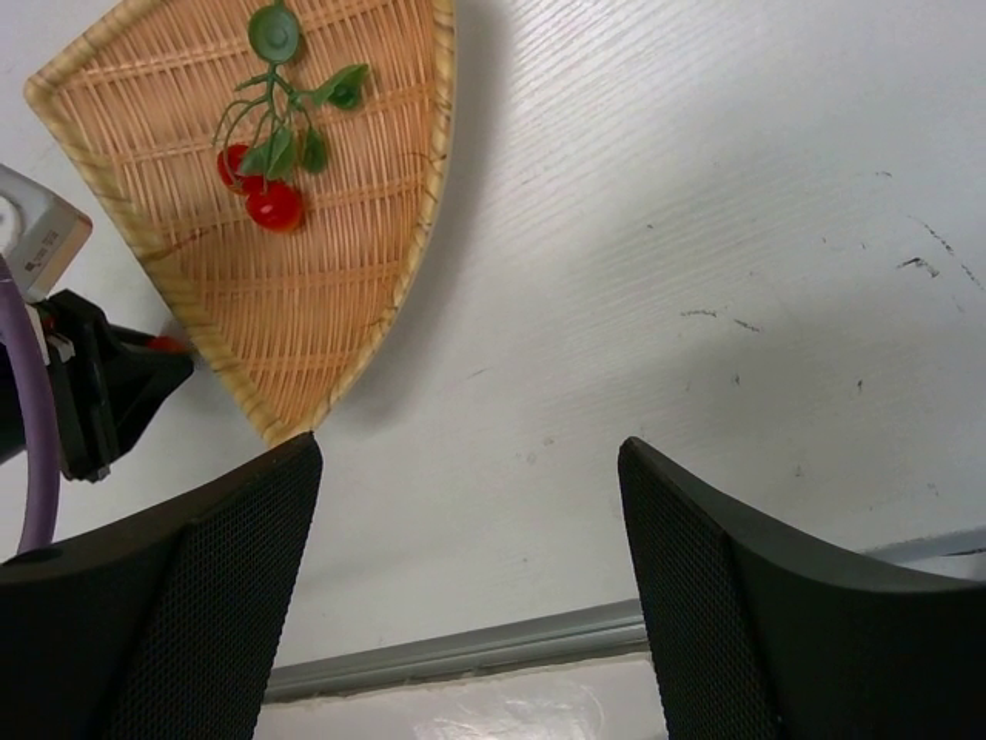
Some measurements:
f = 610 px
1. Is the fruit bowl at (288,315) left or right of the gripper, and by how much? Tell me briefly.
Around 10.2 cm to the left.
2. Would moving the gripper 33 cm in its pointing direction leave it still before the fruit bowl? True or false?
false
